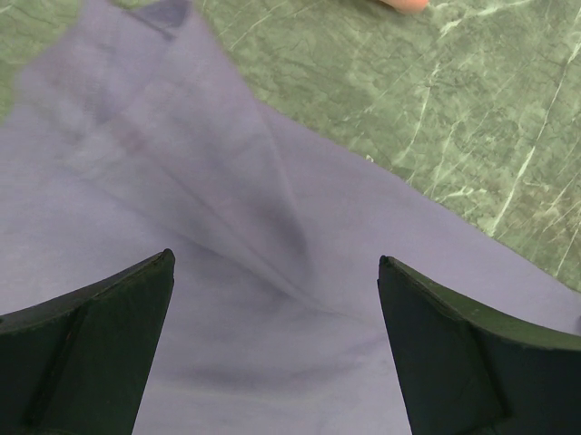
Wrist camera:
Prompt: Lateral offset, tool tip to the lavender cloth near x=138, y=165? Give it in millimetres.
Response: Left by 86 millimetres

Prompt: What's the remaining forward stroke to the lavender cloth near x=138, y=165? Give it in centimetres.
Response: 7.9 centimetres

